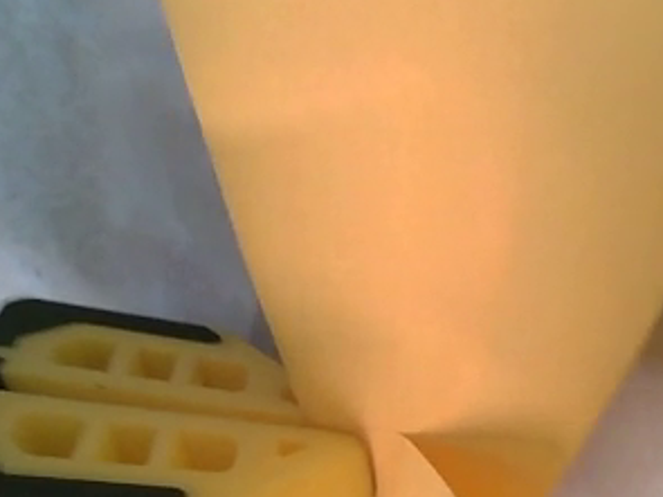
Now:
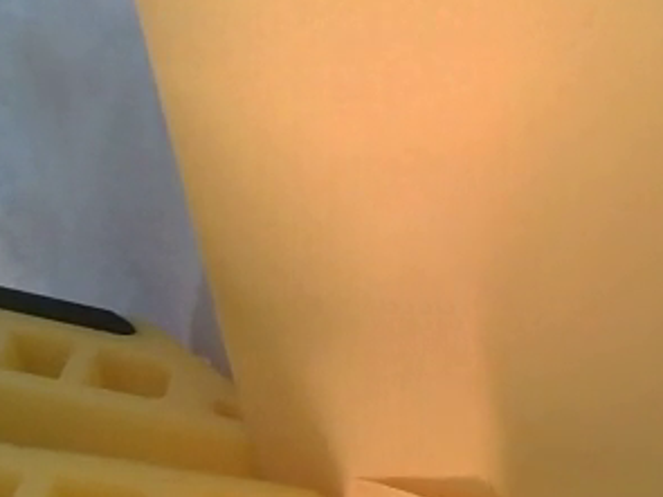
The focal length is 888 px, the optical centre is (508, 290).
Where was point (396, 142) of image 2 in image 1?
[437, 209]
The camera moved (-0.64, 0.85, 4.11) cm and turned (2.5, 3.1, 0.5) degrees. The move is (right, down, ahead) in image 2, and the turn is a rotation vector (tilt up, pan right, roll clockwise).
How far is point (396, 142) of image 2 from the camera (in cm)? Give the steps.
Same point in image 1: (437, 209)
Lens distortion: small
Corrected for the turn = (437, 209) rotated by (-2.5, -3.1, -0.5) degrees = (388, 248)
Shift in y = 248 − 142 = 106 px
Pixels from centre = 248 − 290 = -42 px
Depth = (focal length × move down − pixels from centre × move ahead) ÷ shift = (888 × 0.85 − (-42) × 4.11) ÷ 106 = (754.8 − (-172.62)) ÷ 106 = 927.42 ÷ 106 = 8.7 cm
